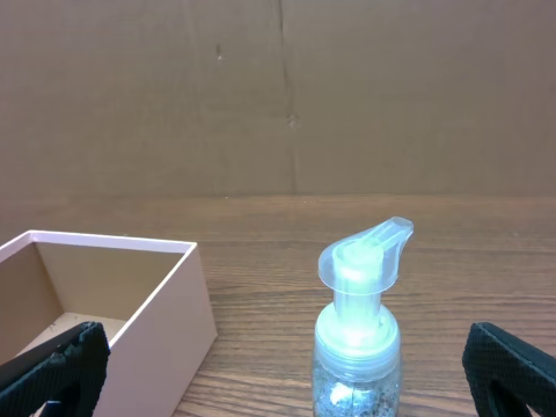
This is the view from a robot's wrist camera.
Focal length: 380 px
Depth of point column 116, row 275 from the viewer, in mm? It's about 358 millimeters away.
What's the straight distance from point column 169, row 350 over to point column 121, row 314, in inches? Close to 5 inches.
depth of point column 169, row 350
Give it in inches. I'd estimate 11 inches.
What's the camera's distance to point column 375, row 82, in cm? The camera is 54 centimeters from point column 375, row 82.
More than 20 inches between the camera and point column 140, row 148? Yes.
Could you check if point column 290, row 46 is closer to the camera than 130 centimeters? Yes.
